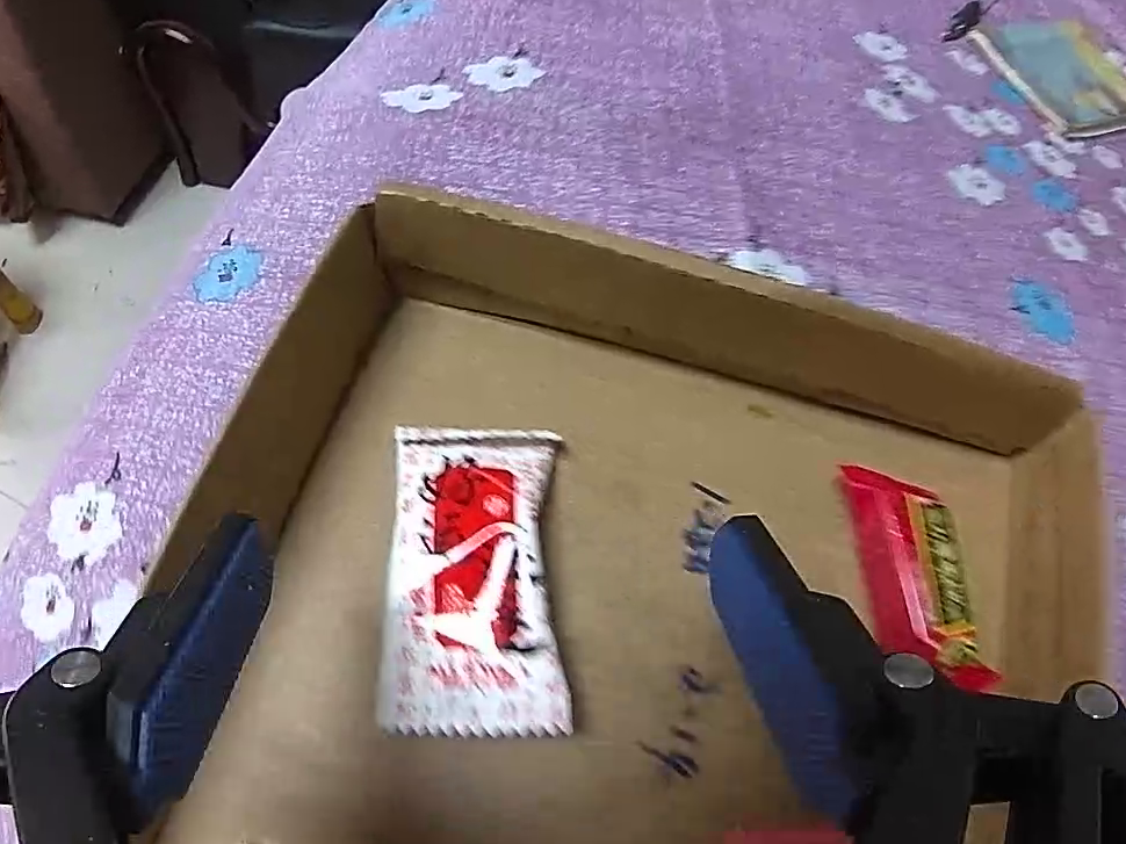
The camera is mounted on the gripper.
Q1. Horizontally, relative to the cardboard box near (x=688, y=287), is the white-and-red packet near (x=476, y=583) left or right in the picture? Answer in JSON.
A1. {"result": "left"}

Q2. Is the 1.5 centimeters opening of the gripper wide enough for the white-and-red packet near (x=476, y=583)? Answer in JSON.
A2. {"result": false}

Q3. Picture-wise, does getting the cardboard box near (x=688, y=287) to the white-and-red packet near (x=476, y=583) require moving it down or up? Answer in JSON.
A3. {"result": "down"}

